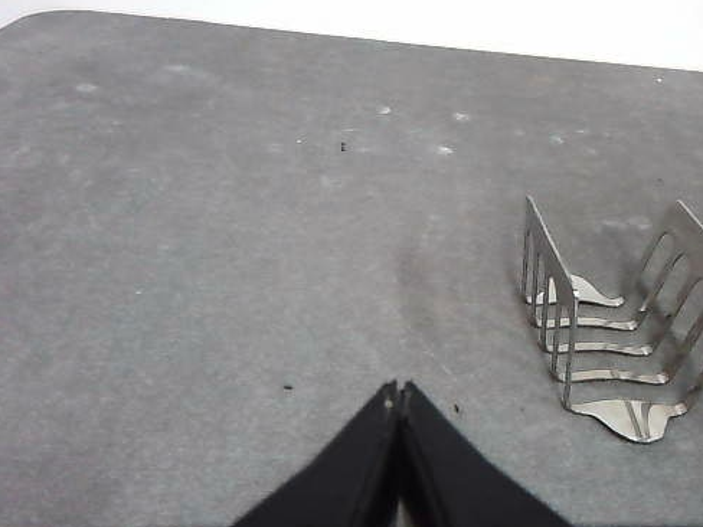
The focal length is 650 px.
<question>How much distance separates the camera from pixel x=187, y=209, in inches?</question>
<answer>Roughly 15.4in from the viewpoint.</answer>
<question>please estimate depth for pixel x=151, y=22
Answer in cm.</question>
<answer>Looks like 69.6cm.</answer>
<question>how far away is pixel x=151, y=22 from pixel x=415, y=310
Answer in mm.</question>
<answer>Estimated: 517mm.</answer>
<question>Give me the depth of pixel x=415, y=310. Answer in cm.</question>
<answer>Around 32.5cm.</answer>
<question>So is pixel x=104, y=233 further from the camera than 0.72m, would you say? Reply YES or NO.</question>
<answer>NO.</answer>
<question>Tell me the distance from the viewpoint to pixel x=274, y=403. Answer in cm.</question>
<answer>I'd say 26.9cm.</answer>
